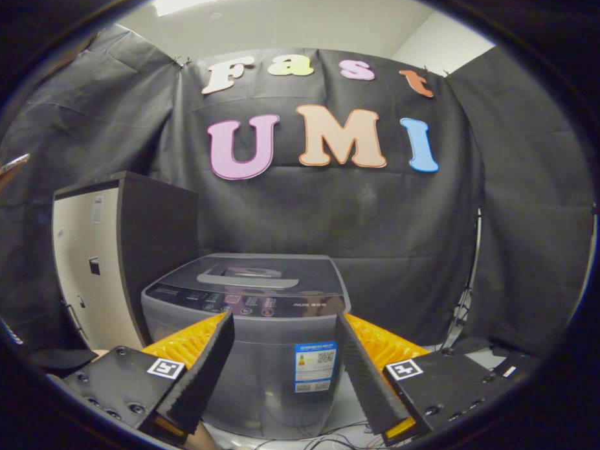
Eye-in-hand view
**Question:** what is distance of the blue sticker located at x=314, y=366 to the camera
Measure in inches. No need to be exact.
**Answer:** 11

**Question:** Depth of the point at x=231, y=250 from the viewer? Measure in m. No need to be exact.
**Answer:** 0.78

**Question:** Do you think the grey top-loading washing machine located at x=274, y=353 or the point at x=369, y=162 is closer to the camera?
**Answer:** grey top-loading washing machine located at x=274, y=353

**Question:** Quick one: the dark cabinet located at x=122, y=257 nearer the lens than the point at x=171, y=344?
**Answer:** no

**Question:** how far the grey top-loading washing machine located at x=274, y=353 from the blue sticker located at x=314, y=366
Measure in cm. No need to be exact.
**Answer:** 8

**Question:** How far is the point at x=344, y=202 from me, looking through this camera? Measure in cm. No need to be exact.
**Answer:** 74

